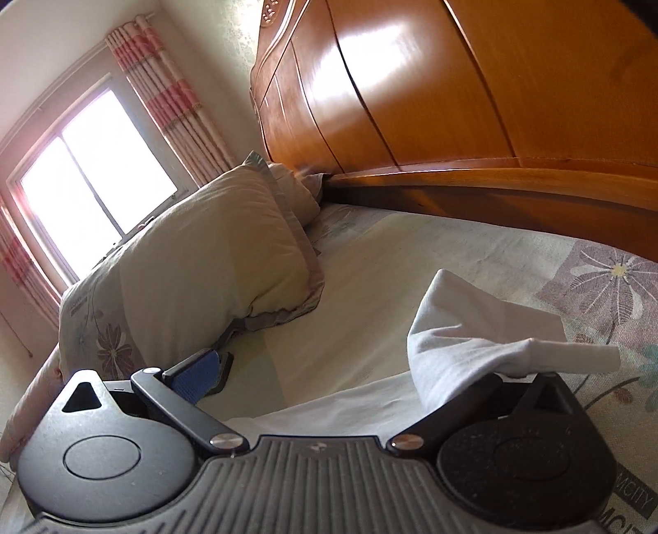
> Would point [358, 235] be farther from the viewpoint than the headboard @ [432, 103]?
yes
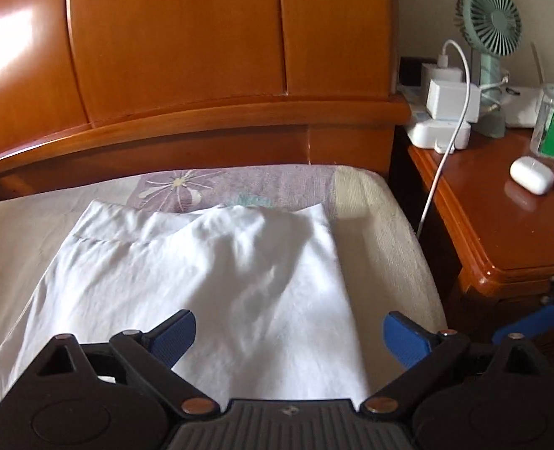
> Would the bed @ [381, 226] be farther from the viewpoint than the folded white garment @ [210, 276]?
yes
